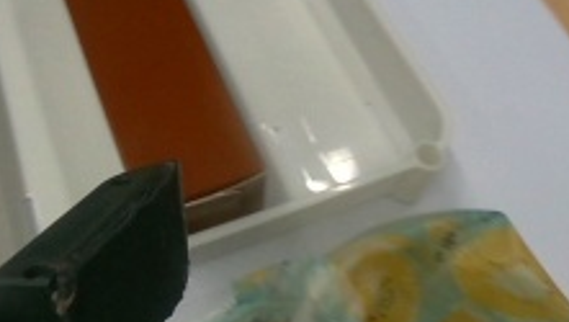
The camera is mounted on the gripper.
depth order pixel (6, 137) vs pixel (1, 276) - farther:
pixel (6, 137)
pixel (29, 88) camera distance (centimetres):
29.1
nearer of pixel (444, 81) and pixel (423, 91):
pixel (423, 91)
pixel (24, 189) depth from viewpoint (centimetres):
26.3
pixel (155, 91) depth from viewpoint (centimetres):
23.1
